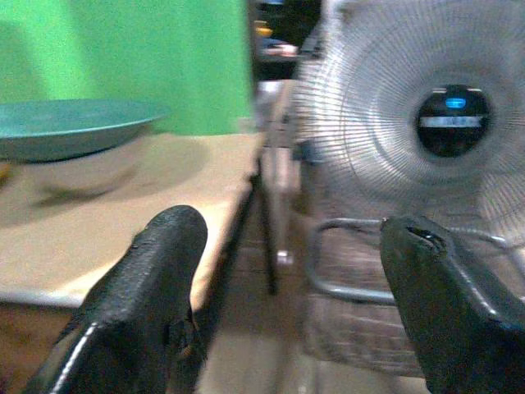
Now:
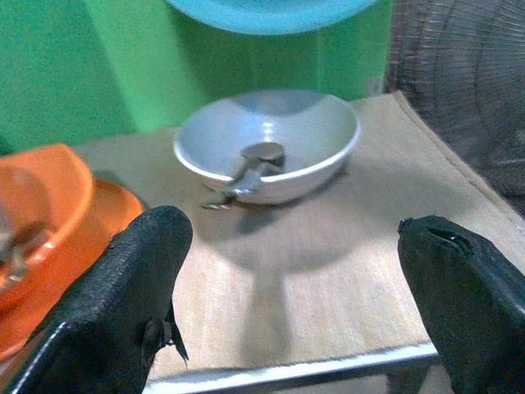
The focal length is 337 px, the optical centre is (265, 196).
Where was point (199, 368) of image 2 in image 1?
out of view
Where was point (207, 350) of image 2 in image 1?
out of view
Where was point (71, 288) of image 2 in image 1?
on the gripper
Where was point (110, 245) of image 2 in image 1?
on the gripper
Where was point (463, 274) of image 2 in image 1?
on the gripper
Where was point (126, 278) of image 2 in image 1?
on the gripper
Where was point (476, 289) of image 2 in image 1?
on the gripper
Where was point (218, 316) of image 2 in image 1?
out of view
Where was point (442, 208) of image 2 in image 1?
hidden
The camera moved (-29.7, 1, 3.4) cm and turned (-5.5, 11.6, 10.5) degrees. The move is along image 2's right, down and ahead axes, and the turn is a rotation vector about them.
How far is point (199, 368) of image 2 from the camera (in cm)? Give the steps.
Match in image 1: out of view, so can't triangulate
Depth ≈ 18.8 cm
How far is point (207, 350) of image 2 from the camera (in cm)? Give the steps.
Match in image 1: out of view, so can't triangulate
Depth ≈ 19.4 cm
